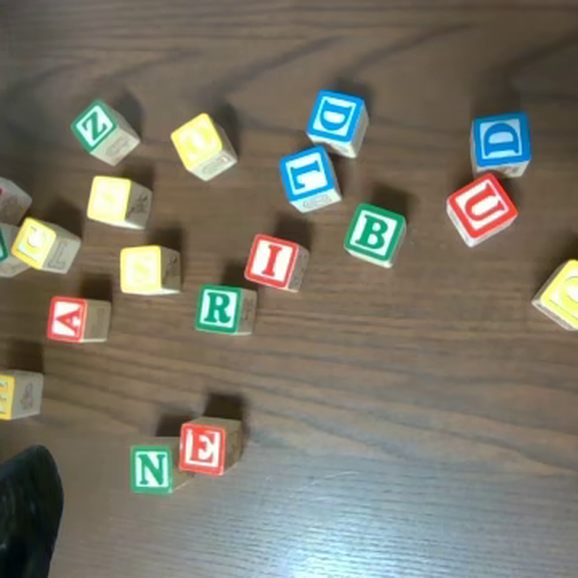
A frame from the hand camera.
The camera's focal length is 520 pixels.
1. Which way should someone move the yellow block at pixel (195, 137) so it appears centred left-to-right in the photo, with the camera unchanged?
Right
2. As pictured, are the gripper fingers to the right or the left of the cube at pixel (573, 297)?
Left
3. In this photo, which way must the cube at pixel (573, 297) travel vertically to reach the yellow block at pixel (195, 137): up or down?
Up
